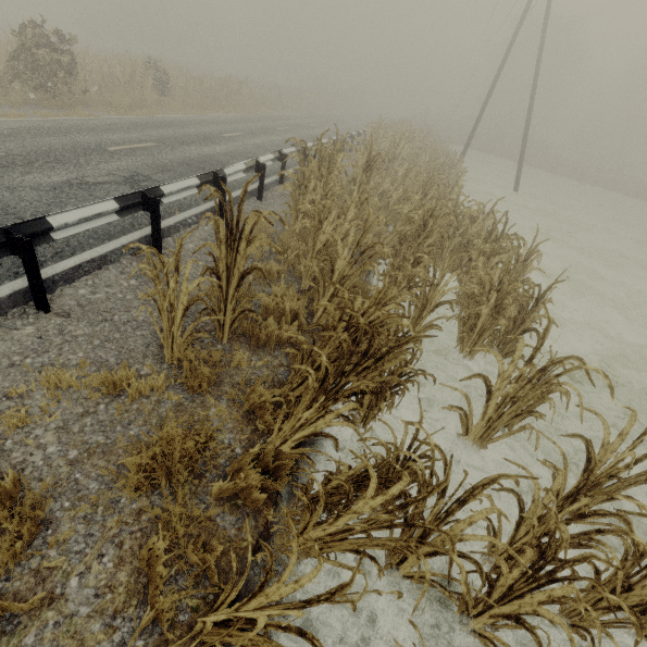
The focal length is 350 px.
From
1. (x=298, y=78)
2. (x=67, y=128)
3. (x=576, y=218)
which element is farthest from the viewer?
(x=298, y=78)

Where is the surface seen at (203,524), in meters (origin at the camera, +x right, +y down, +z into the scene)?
(-0.85, 1.42, 2.45)

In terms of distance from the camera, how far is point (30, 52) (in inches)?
463

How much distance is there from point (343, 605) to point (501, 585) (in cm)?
121

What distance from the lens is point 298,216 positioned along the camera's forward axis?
6.61 meters

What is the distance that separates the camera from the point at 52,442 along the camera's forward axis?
9.19 ft

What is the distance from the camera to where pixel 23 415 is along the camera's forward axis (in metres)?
2.80

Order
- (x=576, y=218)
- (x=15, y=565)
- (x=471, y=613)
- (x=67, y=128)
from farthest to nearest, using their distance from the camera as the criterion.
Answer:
1. (x=576, y=218)
2. (x=67, y=128)
3. (x=471, y=613)
4. (x=15, y=565)

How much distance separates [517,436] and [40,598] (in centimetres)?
513

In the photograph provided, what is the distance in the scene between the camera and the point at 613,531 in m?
2.32

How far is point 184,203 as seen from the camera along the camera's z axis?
7179mm

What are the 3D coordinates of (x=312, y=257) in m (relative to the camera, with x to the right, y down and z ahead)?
(-0.18, -1.03, 5.41)

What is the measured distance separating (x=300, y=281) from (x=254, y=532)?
13.1ft

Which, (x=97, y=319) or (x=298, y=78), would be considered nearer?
(x=97, y=319)

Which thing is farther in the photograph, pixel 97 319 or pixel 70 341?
pixel 97 319

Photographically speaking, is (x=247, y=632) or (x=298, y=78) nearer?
(x=247, y=632)

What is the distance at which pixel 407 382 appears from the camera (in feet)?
12.4

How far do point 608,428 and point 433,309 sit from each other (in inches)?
107

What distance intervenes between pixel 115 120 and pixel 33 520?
1436 centimetres

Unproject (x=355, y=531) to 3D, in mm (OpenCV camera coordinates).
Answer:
(203, 1360, 2292)

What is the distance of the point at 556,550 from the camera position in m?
2.10
